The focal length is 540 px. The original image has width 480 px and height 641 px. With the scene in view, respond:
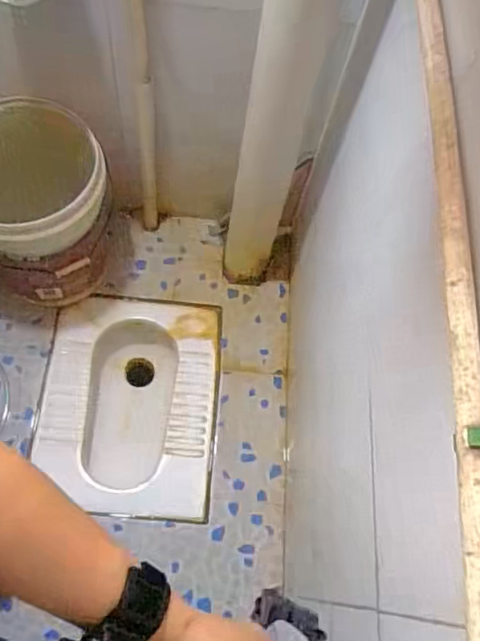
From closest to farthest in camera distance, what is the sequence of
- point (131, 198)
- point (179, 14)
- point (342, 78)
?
point (179, 14) < point (342, 78) < point (131, 198)

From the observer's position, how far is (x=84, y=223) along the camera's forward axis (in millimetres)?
1072

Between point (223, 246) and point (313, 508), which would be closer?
point (313, 508)

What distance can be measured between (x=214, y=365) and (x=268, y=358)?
13.5 cm

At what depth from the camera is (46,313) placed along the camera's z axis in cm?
132.1

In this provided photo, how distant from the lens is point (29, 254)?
113.5cm

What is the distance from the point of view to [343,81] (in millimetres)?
1175

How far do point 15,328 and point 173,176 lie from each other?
1.810 ft

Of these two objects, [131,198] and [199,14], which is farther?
[131,198]

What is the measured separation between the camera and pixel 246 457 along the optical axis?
1.228m

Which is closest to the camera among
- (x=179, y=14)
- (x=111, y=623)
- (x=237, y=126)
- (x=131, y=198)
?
(x=111, y=623)

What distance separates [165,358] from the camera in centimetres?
145.8

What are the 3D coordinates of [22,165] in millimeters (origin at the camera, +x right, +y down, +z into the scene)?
(-479, -335, 1189)

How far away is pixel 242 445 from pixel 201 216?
2.034 feet

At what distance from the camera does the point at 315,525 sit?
3.946 feet

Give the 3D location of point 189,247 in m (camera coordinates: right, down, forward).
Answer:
(-0.140, -0.194, 1.486)

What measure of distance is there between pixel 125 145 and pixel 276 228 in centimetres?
43.7

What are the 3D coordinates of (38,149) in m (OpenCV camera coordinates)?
(-0.435, -0.362, 1.169)

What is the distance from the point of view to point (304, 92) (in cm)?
122.0

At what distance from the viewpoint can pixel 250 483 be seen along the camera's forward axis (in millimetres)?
1197

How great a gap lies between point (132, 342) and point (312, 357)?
479 mm

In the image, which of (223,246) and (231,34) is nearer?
(231,34)

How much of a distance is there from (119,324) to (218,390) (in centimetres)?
30.7
